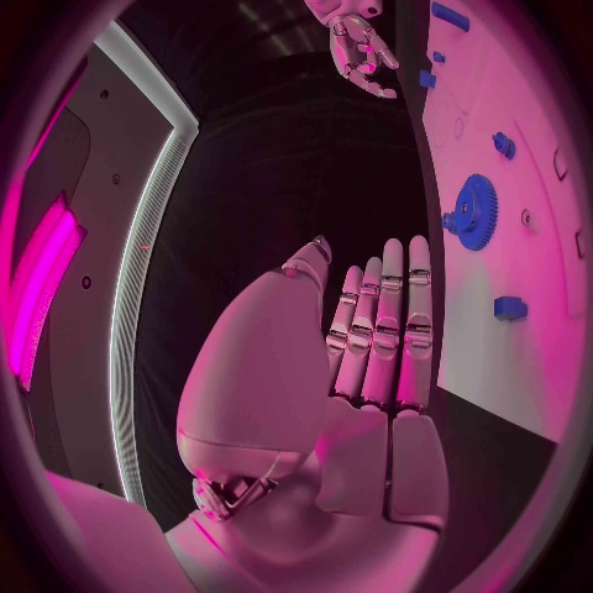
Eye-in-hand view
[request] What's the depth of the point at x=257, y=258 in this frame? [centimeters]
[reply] 70.7
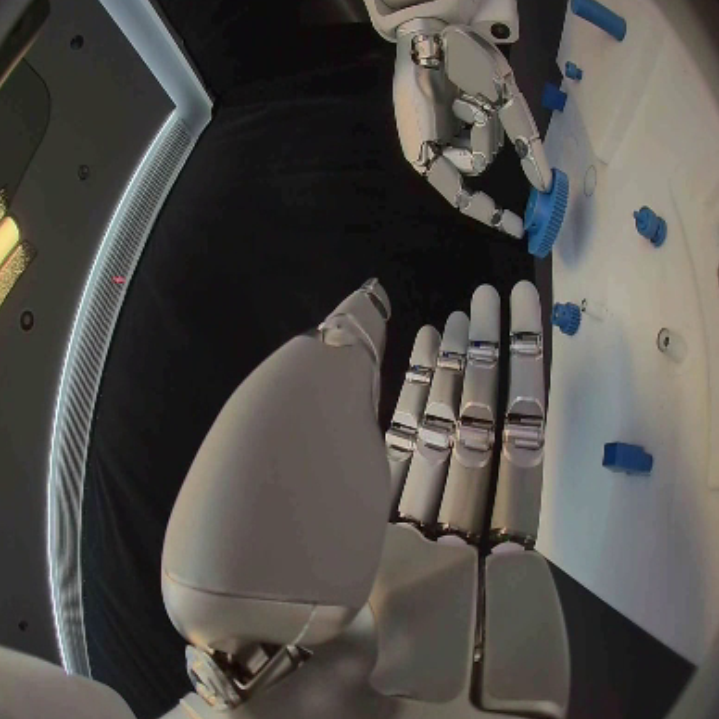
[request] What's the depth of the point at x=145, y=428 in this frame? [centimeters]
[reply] 72.3
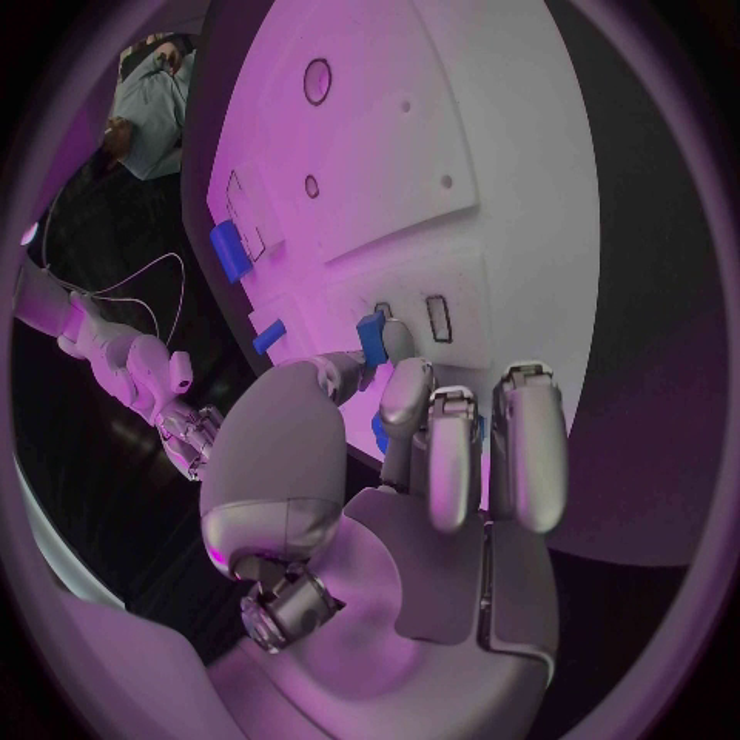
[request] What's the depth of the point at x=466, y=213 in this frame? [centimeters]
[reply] 7.7
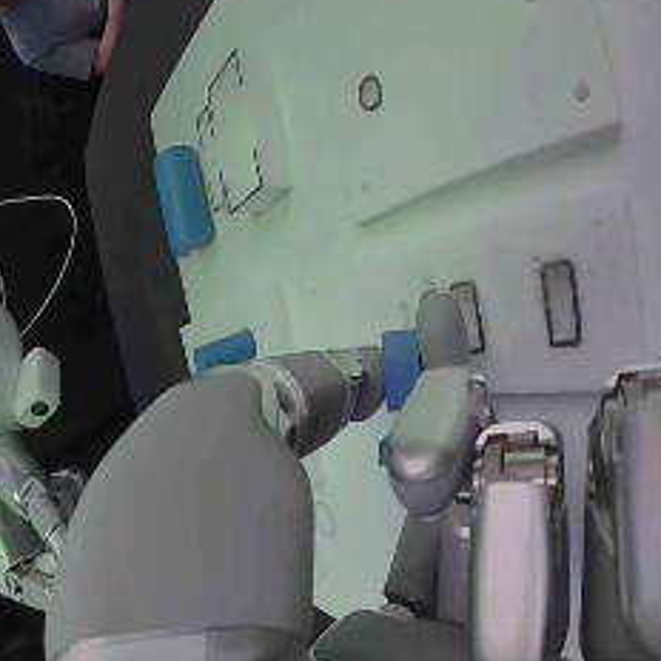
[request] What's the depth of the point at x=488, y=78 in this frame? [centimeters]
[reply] 11.7
